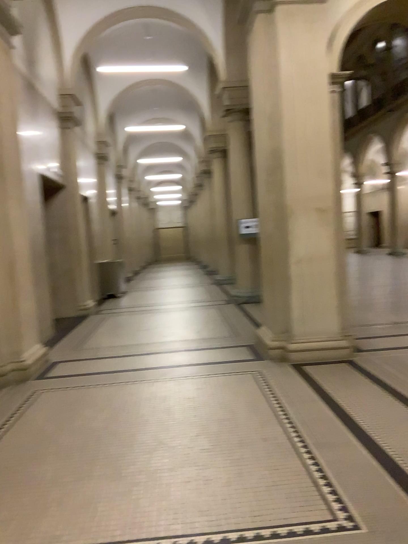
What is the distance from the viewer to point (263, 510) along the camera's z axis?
7.84 feet

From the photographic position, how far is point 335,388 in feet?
13.5

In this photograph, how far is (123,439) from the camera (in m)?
3.34

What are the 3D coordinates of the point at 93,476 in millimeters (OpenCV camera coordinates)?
(-688, 1318, 2844)

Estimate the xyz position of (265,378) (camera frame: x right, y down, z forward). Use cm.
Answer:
(62, 112, 452)

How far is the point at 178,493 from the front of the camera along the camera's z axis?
260cm

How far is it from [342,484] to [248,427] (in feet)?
3.19

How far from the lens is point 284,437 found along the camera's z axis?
321 centimetres

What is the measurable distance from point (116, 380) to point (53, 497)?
6.96ft

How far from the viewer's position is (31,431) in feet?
11.9

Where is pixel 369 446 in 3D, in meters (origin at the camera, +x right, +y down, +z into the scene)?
(1.11, 1.20, 3.01)

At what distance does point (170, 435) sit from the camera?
336 cm

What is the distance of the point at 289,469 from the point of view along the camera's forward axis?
278cm

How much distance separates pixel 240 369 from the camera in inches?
191
